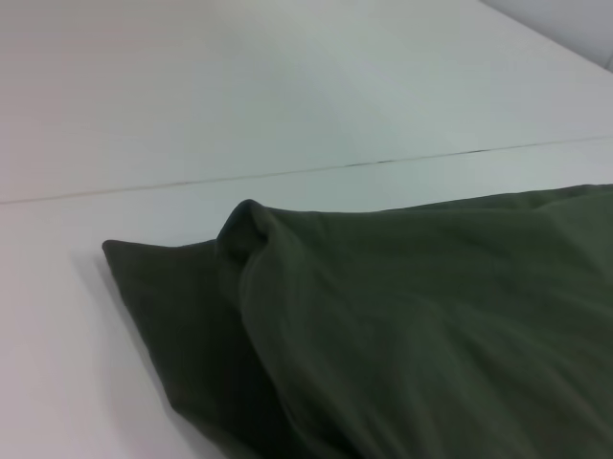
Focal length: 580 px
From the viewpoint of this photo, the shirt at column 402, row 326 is 0.316 m away.
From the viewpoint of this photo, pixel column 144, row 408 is 0.249 m away.
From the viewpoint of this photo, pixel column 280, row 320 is 0.292 m away.
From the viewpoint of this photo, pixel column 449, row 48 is 0.796 m away.
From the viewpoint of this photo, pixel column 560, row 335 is 0.352 m away.
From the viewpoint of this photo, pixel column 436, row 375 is 0.295 m away.
